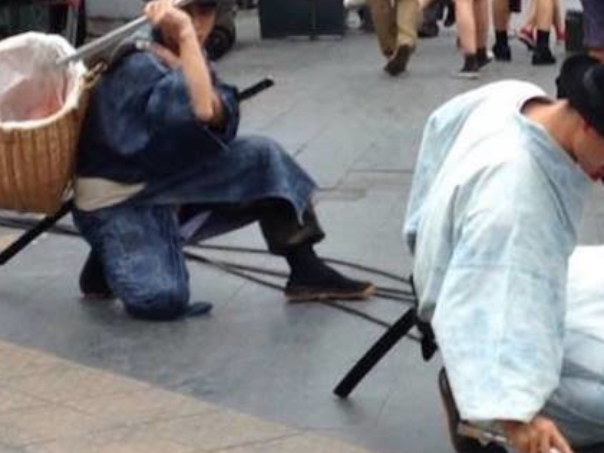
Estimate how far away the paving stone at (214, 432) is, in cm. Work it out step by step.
Edge pixels: (157, 428), (285, 428)
Actual size ≈ 35.0 cm
Size in pixels = 285 − 157 = 128 px
Focal length ≈ 1950 px
Distance = focal length × actual size ÷ size in pixels = 1950 × 35.0 ÷ 128 = 533.2 cm
